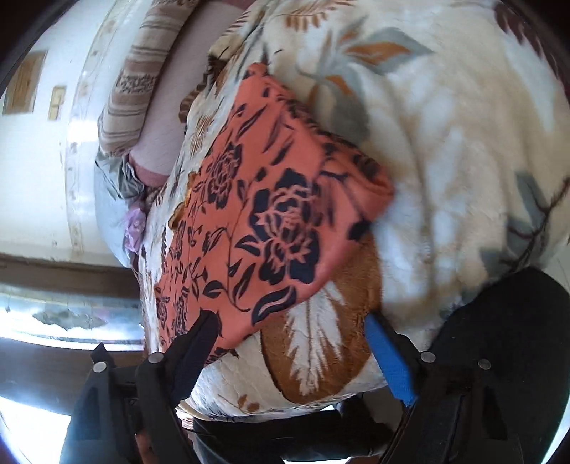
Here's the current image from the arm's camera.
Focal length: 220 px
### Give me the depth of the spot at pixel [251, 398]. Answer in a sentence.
From the lens, the spot at pixel [251, 398] is about 0.192 meters away.

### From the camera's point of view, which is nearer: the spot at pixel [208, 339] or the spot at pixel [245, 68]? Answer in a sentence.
Looking at the spot at pixel [208, 339] and the spot at pixel [245, 68], the camera sits closer to the spot at pixel [208, 339].

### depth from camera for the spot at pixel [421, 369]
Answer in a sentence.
The spot at pixel [421, 369] is at a depth of 0.064 meters.

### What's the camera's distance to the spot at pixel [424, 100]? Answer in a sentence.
Looking through the camera, the spot at pixel [424, 100] is about 0.078 meters away.

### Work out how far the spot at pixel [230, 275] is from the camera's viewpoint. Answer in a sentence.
From the lens, the spot at pixel [230, 275] is about 0.168 meters away.

